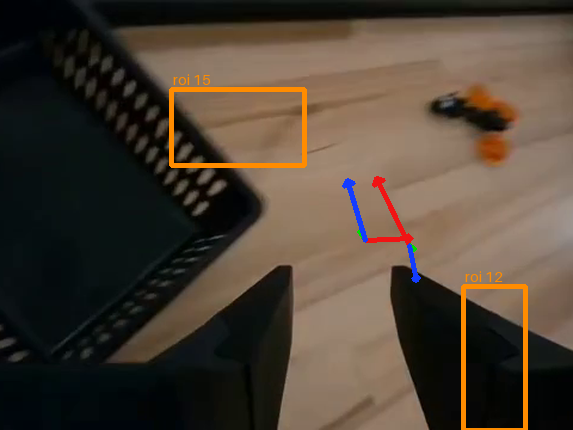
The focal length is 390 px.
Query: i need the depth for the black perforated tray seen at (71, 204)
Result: That's 182 mm.
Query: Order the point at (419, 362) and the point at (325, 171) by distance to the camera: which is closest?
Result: The point at (419, 362) is closer.
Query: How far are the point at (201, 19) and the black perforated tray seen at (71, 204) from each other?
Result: approx 131 mm
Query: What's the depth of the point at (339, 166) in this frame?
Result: Looks like 247 mm.
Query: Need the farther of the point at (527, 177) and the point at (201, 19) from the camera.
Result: It would be the point at (527, 177).
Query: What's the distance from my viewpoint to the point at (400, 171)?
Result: The camera is 265 mm from the point at (400, 171).
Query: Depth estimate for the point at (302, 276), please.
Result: 218 mm.
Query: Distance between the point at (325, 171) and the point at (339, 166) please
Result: Estimated: 12 mm.
